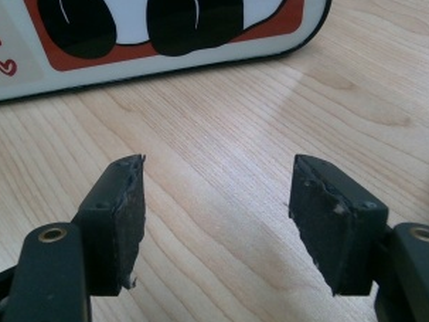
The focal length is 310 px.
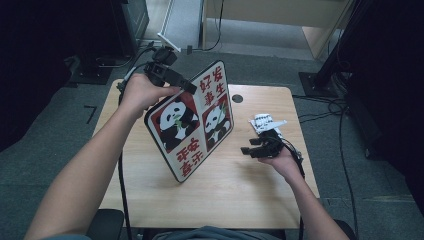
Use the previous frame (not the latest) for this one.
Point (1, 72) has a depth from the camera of 18.0 cm.
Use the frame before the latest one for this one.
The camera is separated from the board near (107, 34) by 16.3 cm.
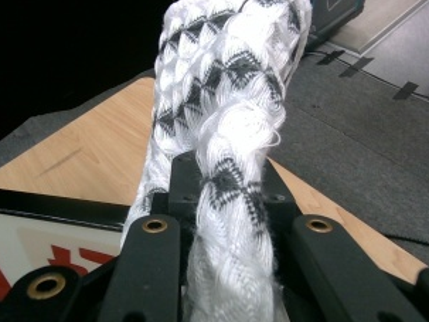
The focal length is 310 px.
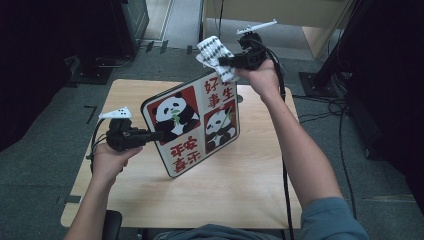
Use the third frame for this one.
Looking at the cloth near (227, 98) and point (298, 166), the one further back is point (298, 166).
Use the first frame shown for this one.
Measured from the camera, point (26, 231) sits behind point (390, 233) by 8.6 cm.
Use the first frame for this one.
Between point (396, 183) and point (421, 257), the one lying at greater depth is point (396, 183).
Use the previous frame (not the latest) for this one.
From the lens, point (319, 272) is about 6.0 cm away.
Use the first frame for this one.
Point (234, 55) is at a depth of 17.6 cm.
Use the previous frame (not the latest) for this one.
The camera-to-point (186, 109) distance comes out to 9.8 cm.
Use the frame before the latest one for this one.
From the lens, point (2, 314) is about 5.0 cm away.
